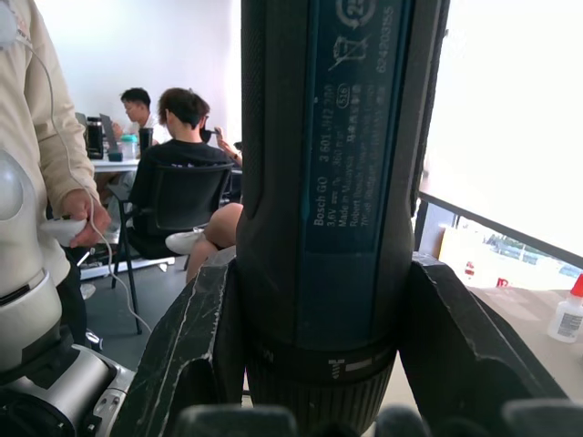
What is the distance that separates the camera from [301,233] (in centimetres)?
6.3

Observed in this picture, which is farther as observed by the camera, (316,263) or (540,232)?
(540,232)

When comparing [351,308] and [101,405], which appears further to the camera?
[101,405]

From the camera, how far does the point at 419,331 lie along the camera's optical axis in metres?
0.07

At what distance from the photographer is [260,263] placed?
69 millimetres

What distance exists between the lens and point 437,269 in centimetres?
7.5

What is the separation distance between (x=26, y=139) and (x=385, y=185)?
0.80m

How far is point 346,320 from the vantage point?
0.07 m

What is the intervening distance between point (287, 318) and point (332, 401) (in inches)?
0.92

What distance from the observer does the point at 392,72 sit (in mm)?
57

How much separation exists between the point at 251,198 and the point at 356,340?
35 mm

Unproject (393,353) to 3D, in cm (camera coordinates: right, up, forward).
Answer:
(2.2, -3.1, 8.1)

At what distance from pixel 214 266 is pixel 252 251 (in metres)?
0.01

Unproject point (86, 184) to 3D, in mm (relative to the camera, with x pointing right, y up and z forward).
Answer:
(-452, 69, 775)

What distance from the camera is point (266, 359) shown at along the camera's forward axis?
0.08 m

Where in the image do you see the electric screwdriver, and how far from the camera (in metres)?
(328, 181), 0.060 metres

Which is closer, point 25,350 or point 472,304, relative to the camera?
point 472,304

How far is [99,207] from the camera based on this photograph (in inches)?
30.77
